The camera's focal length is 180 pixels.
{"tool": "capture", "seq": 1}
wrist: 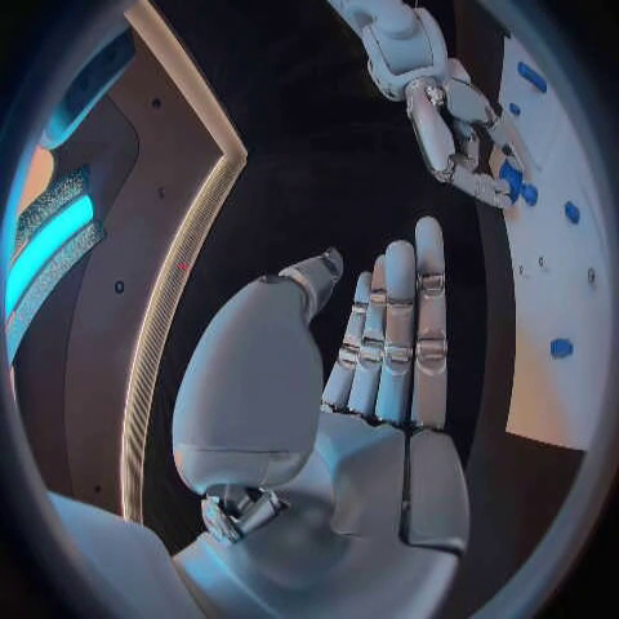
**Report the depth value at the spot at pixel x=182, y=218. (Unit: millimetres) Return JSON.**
{"result_mm": 950}

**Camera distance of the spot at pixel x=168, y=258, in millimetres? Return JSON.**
{"result_mm": 862}

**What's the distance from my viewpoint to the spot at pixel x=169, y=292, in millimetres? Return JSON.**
{"result_mm": 867}

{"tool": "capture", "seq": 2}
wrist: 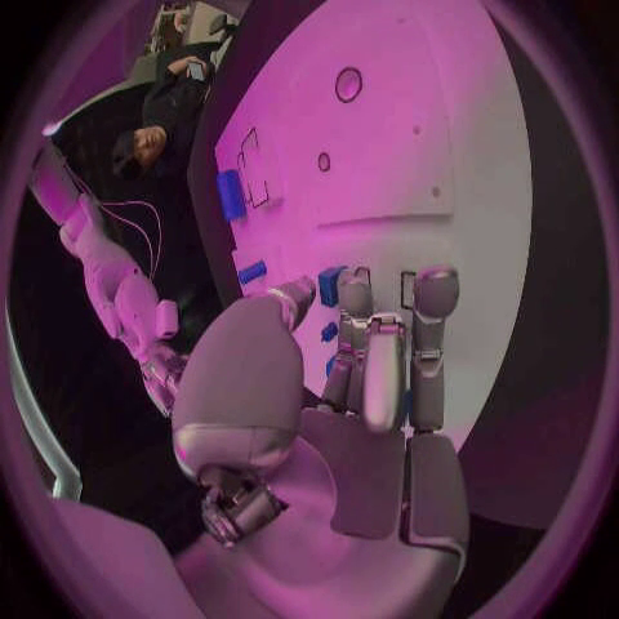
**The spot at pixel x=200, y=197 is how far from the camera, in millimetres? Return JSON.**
{"result_mm": 380}

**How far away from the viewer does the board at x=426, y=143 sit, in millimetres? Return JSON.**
{"result_mm": 69}

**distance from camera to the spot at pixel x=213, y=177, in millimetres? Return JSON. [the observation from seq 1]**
{"result_mm": 1108}

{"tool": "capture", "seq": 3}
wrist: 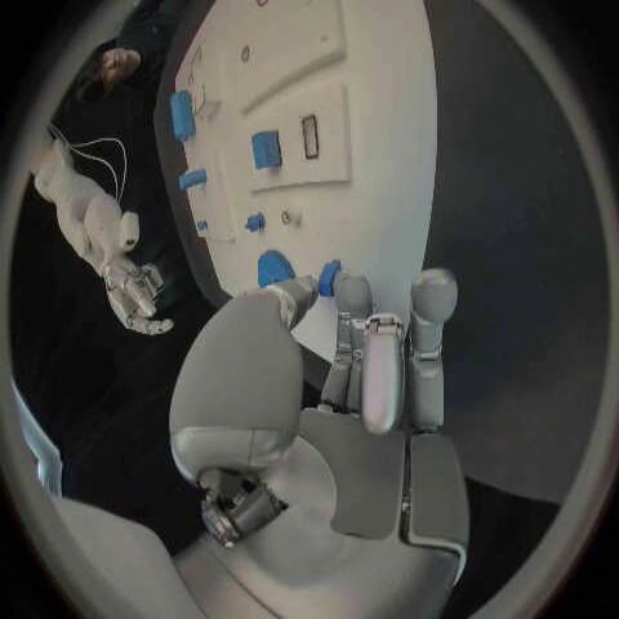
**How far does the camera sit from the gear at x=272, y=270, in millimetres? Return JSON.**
{"result_mm": 183}

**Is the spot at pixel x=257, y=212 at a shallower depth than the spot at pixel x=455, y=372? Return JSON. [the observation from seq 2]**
{"result": false}

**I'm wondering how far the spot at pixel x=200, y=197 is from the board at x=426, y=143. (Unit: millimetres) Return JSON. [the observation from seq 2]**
{"result_mm": 508}

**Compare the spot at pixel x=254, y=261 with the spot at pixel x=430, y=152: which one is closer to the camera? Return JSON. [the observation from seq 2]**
{"result": "spot at pixel x=430, y=152"}

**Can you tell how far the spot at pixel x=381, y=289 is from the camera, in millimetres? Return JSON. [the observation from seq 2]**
{"result_mm": 128}

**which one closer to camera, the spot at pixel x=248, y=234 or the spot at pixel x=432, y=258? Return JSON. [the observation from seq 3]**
{"result": "spot at pixel x=432, y=258"}

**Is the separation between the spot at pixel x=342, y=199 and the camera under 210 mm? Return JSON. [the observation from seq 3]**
{"result": true}

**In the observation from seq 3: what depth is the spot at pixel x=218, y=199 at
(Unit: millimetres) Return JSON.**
{"result_mm": 200}

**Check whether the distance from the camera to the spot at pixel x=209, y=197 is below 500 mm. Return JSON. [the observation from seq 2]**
{"result": true}

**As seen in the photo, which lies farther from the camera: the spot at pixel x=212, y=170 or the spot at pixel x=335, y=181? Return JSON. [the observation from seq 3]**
{"result": "spot at pixel x=212, y=170"}

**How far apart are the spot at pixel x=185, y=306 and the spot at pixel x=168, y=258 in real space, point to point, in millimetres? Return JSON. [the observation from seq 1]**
{"result_mm": 280}

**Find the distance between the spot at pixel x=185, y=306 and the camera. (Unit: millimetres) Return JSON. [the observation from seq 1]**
{"result_mm": 888}

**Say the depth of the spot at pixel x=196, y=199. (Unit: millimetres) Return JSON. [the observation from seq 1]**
{"result_mm": 1022}

